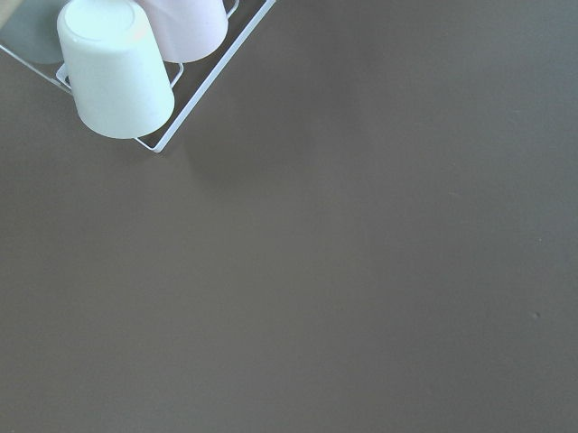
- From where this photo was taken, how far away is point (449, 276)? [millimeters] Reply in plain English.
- 401 mm, roughly.
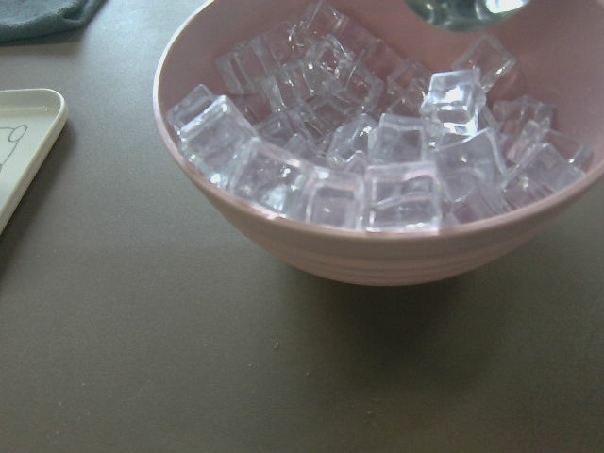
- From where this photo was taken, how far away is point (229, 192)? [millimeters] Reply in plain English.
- 146 mm, roughly.
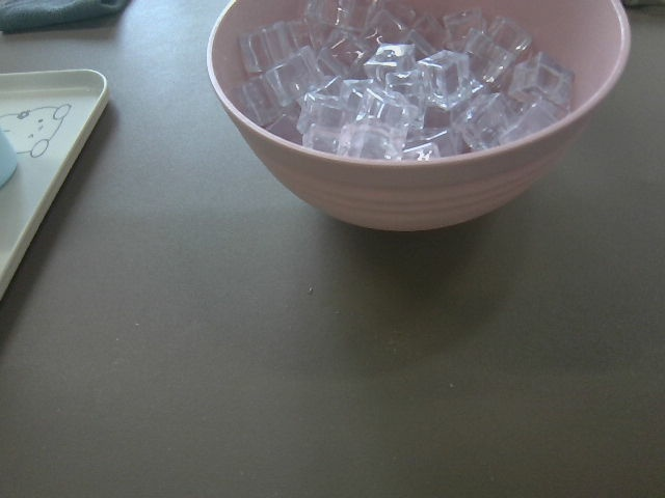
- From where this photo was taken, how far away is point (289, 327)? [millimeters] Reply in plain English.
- 252 mm, roughly.
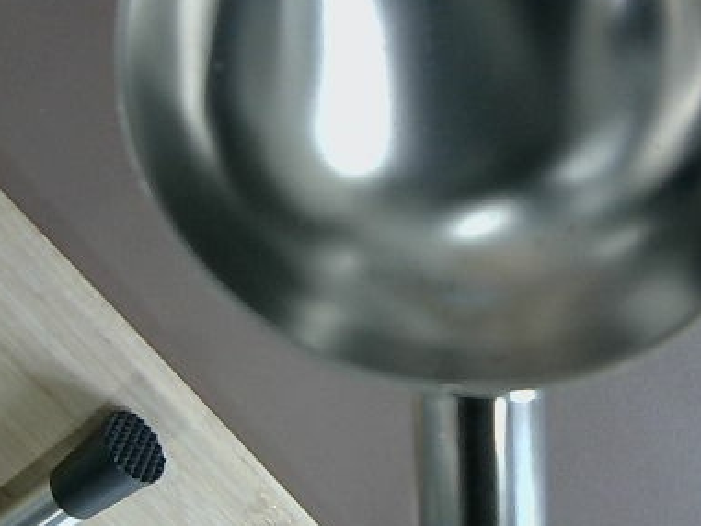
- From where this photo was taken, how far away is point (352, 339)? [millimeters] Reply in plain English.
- 130 mm, roughly.
